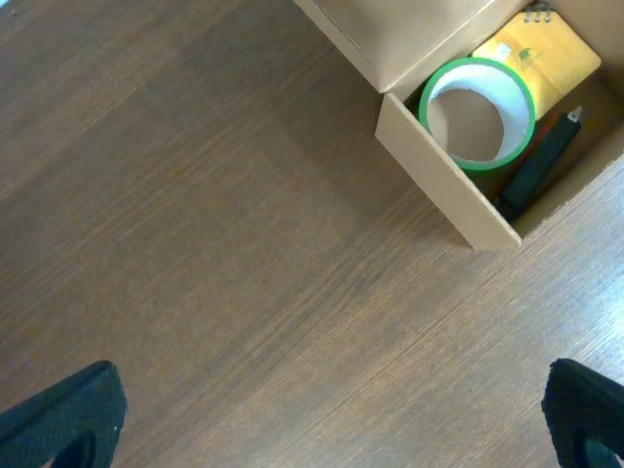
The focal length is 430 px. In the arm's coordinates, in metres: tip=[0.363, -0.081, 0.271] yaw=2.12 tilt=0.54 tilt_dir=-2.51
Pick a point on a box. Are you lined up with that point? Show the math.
Box: at (402, 30)
Spot straight below the gripper: (353, 295)
Offset right in the image ≈ 0.033 m
Offset up in the image ≈ 0.182 m
Image right, in the arm's axes = (cos(yaw), sin(yaw)) = (cos(2.12), sin(2.12)) = (-0.522, 0.853)
Image up, in the arm's axes = (-sin(yaw), cos(yaw)) = (-0.853, -0.522)
Move = offset right · image right + offset up · image up = 0.033 · (-0.522, 0.853) + 0.182 · (-0.853, -0.522) = (-0.172, -0.067) m
New position = tip + move = (0.363, -0.081) + (-0.172, -0.067) = (0.191, -0.148) m
Distance to move = √((-0.172)² + (-0.067)²) = 0.185 m
Lined up (within 0.02 m)? 0.185 ≥ 0.02, so no
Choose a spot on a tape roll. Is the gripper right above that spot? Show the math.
Tape roll: at (479, 75)
Spot straight below the gripper: (353, 295)
Offset right in the image ≈ 0.103 m
Offset up in the image ≈ 0.181 m
Image right, in the arm's axes = (cos(yaw), sin(yaw)) = (cos(2.12), sin(2.12)) = (-0.522, 0.853)
Image up, in the arm's axes = (-sin(yaw), cos(yaw)) = (-0.853, -0.522)
Move = offset right · image right + offset up · image up = 0.103 · (-0.522, 0.853) + 0.181 · (-0.853, -0.522) = (-0.208, -0.007) m
New position = tip + move = (0.363, -0.081) + (-0.208, -0.007) = (0.155, -0.088) m
Distance to move = √((-0.208)² + (-0.007)²) = 0.208 m
Lined up (within 0.02 m)? 0.208 ≥ 0.02, so no
